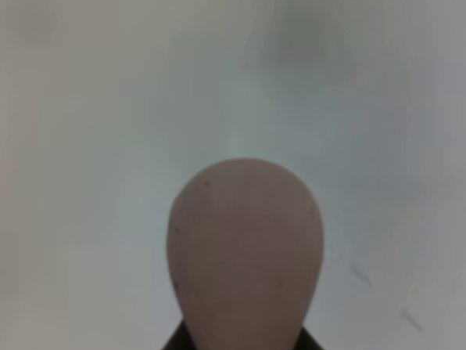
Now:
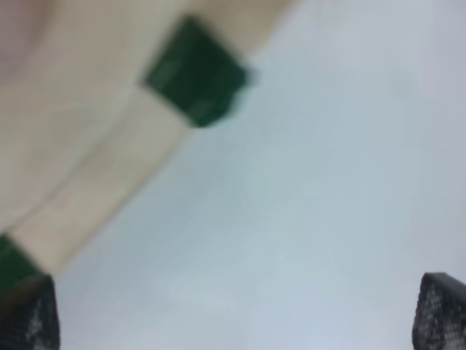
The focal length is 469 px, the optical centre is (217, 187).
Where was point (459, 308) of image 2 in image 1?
on the gripper
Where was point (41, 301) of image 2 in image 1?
on the gripper
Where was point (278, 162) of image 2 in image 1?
[44, 237]
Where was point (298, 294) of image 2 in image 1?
[87, 337]
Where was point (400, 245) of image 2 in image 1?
[149, 270]
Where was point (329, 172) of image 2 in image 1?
[82, 232]
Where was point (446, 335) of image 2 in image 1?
on the gripper
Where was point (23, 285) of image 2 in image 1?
on the gripper
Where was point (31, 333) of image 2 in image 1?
on the gripper
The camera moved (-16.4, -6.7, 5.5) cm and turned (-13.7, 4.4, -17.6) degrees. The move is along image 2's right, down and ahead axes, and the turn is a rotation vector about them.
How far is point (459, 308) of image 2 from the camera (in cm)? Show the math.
In image 1: it moves with the camera, so can't triangulate
Estimated depth ≈ 10.0 cm
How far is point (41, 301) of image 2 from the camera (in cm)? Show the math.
In image 1: it moves with the camera, so can't triangulate
Estimated depth ≈ 10.9 cm
